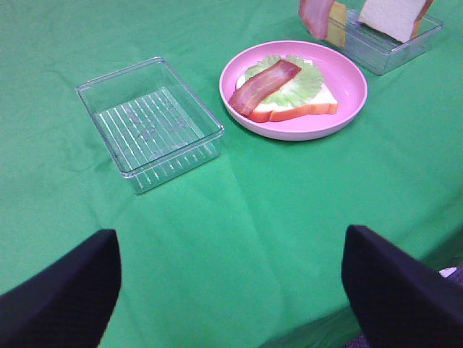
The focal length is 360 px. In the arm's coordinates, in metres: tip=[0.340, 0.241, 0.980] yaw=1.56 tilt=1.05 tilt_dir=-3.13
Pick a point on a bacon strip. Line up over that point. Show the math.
Bacon strip: pixel (270, 79)
Spot straight below the gripper: below the image
Offset right in the image: about 0.058 m
Offset up in the image: about 0.369 m
Image right, in the arm's axes = (cos(yaw), sin(yaw)) = (cos(1.56), sin(1.56)) = (0.011, 1.000)
Image up, in the arm's axes = (-sin(yaw), cos(yaw)) = (-1.000, 0.011)
Move = offset right * image right + offset up * image up = 0.058 * (0.011, 1.000) + 0.369 * (-1.000, 0.011) = (-0.368, 0.062) m
Goal = tip + move = (0.340, 0.241) + (-0.368, 0.062) = (-0.028, 0.303) m
Length of the move = sqrt((-0.368)^2 + 0.062^2) = 0.373 m
Lined up before the move (within 0.02 m)? 0.373 >= 0.02, so no
